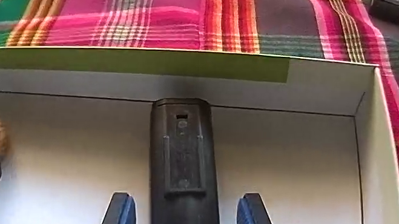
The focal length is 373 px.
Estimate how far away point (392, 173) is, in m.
0.109
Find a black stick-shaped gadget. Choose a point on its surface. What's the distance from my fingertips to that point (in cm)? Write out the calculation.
Where the fingertips would meet: at (185, 213), depth ≈ 12.9 cm
Black stick-shaped gadget: at (181, 170), depth ≈ 13.1 cm
Forward = object depth - fingertip depth = 13.1 - 12.9 = 0.2 cm
Right of the fingertips ≈ -0.1 cm
Down from the fingertips ≈ -1.5 cm
Straight-line distance = √(forward² + right² + down²) = √(0.2² + (-0.1)² + (-1.5)²) = 1.5 cm
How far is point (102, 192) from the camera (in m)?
0.152
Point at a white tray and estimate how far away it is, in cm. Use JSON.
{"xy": [367, 165], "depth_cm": 13.6}
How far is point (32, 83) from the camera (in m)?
0.181
